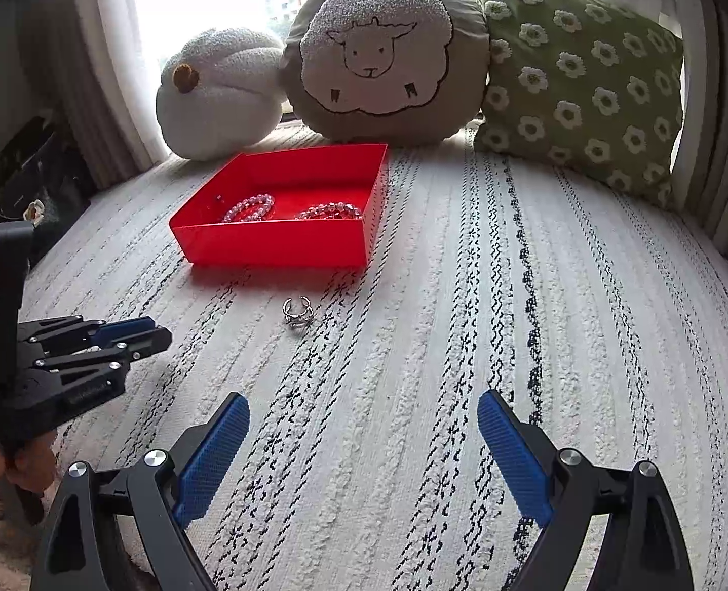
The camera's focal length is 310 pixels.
What's the camera depth reading for the point at column 527, row 104?
Answer:
approximately 0.357 meters
Which is farther from the spot the photo was taken from, the point at column 202, row 345 or the point at column 301, row 209?
Answer:
the point at column 301, row 209
Does the point at column 234, row 424 appear deeper in the image than the point at column 346, row 89?
Answer:
nope
which of the point at column 407, row 331 and the point at column 458, row 493 does the camera see from farther away
Answer:
the point at column 407, row 331
Measure the point at column 346, row 89 to the point at column 234, row 424, straight line.
Answer:
approximately 0.477 meters
